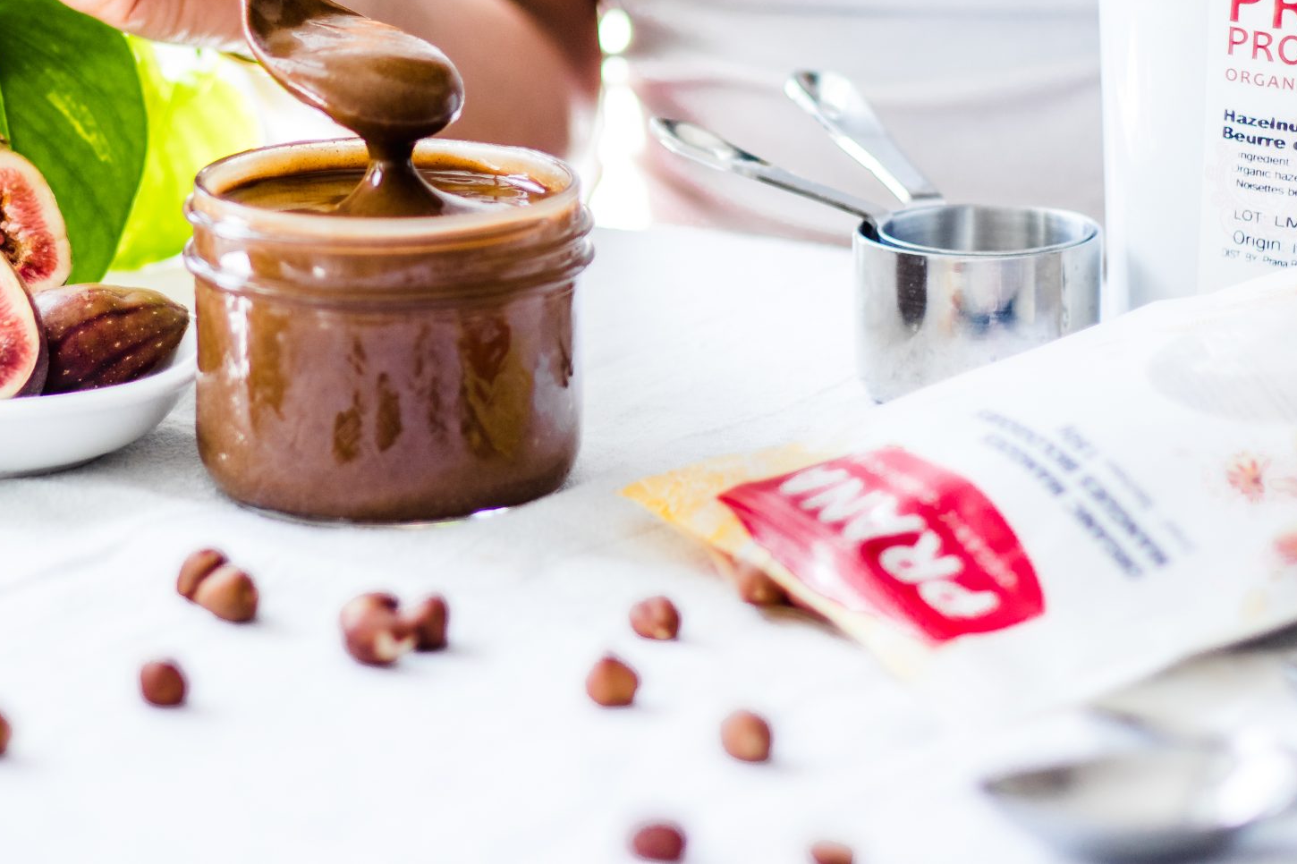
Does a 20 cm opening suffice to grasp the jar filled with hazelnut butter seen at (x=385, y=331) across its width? yes
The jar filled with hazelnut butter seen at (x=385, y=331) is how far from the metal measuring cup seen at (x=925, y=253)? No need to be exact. 16 cm
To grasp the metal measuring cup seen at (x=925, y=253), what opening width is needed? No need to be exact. 5 cm
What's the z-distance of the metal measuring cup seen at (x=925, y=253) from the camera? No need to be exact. 80 cm
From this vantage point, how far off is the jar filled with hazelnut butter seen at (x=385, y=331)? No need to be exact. 71 cm
